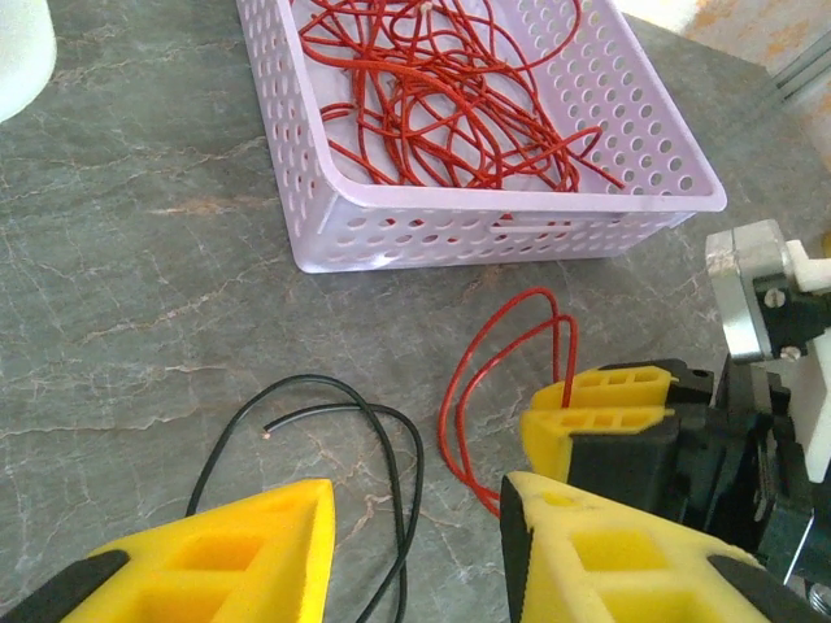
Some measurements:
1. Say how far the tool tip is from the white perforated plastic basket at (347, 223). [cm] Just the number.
14.3
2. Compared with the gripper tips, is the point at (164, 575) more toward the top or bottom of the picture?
bottom
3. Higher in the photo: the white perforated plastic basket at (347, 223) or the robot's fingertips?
the white perforated plastic basket at (347, 223)
